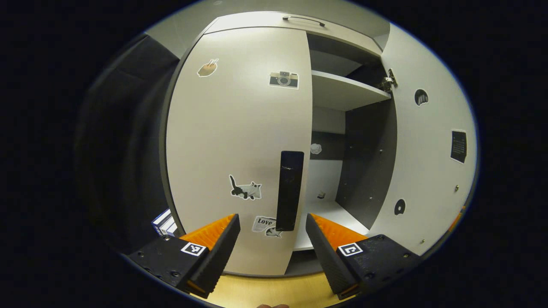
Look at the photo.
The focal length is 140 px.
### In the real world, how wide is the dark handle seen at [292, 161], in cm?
roughly 2.8 cm

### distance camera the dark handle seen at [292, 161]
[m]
It's roughly 0.170 m from the lens.

